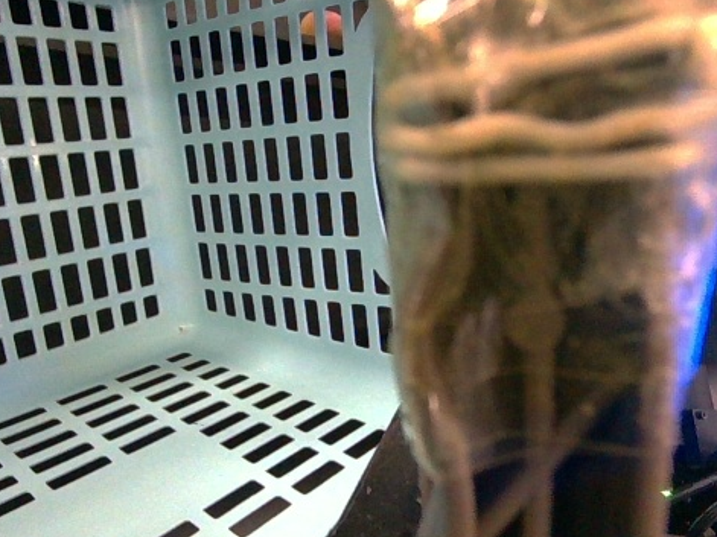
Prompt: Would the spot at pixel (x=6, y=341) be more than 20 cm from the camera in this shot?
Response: Yep

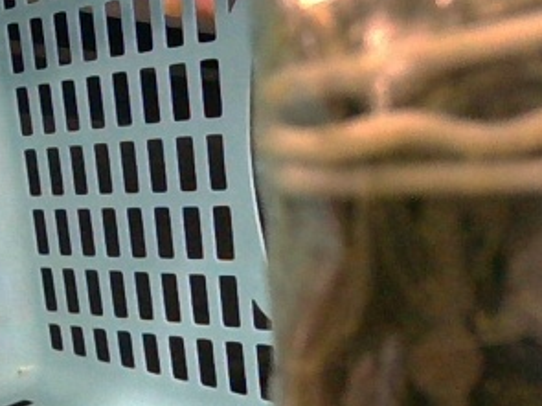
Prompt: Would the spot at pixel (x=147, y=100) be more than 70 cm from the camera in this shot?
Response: Nope

